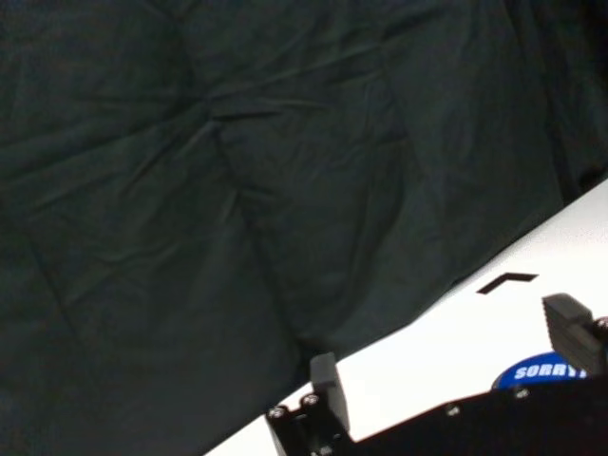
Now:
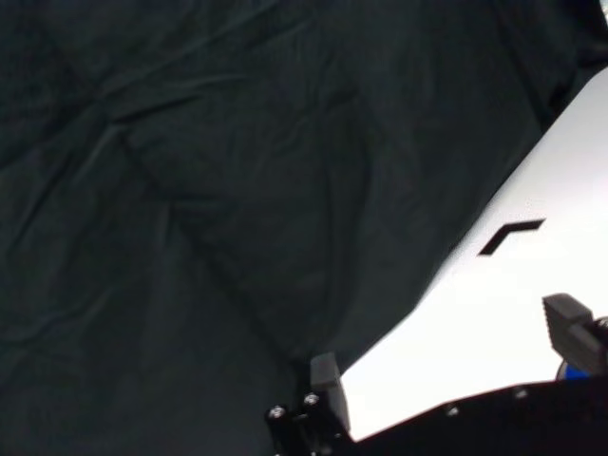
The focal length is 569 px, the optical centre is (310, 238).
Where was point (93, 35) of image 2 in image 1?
[215, 51]
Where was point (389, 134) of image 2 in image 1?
[425, 176]
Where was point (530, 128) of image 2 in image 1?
[552, 199]
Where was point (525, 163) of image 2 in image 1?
[540, 228]
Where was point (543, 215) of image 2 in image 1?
[538, 272]
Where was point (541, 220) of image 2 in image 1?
[535, 275]
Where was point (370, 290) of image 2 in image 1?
[378, 298]
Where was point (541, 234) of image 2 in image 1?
[533, 284]
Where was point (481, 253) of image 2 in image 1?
[478, 291]
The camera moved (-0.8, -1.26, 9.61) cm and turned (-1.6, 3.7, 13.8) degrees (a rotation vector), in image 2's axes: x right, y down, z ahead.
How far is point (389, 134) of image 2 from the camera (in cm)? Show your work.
Match in image 1: (425, 176)
Lens distortion: small
With the camera's turn undone = (425, 176) rotated by (1.6, -3.7, -13.8) degrees = (368, 140)
Shift in x = 368 - 389 = -21 px
Pixels from centre = 368 - 310 = 58 px
Depth = (focal length * move right - pixels from centre * move ahead) / shift = (569 * (-0.8) - 58 * 9.61) / (-21) = (-455.2 - 557.38) / (-21) = -1012.58 / (-21) = 48.2 cm
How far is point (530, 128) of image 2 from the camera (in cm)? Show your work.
Match in image 1: (552, 199)
Lens distortion: small
With the camera's turn undone = (552, 199) rotated by (1.6, -3.7, -13.8) degrees = (493, 133)
Shift in x = 493 - 530 = -37 px
Pixels from centre = 493 - 310 = 183 px
Depth = (focal length * move right - pixels from centre * move ahead) / shift = (569 * (-0.8) - 183 * 9.61) / (-37) = (-455.2 - 1758.63) / (-37) = -2213.83 / (-37) = 59.8 cm
